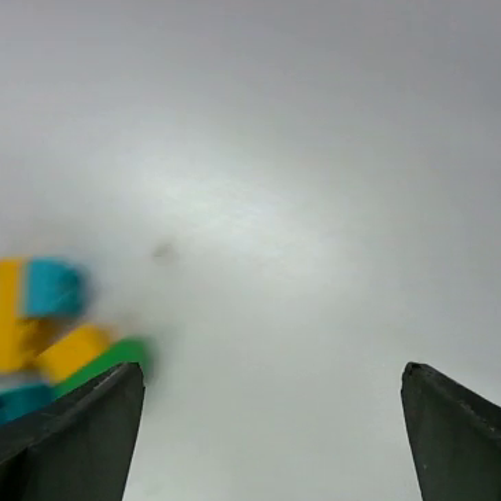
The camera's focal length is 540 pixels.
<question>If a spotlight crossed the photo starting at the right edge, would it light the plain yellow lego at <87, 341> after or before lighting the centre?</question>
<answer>after</answer>
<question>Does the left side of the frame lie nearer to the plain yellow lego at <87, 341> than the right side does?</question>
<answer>yes</answer>
